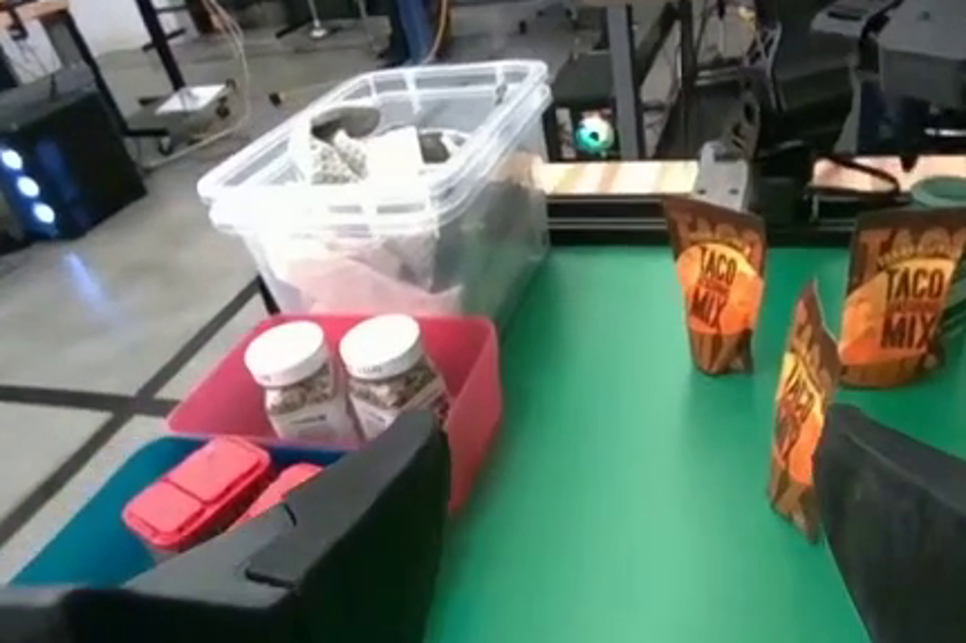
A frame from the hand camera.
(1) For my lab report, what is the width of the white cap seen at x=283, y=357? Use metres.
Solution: To fit around the white cap seen at x=283, y=357, the fingers should spread 0.04 m.
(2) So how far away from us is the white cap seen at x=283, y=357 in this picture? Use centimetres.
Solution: The white cap seen at x=283, y=357 appears at a camera distance of 41 cm.
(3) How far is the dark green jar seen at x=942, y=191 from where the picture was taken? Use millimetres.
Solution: The dark green jar seen at x=942, y=191 is at a depth of 452 mm.
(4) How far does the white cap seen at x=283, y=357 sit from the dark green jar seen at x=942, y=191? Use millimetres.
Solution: Straight-line distance, the dark green jar seen at x=942, y=191 to the white cap seen at x=283, y=357: 410 mm.
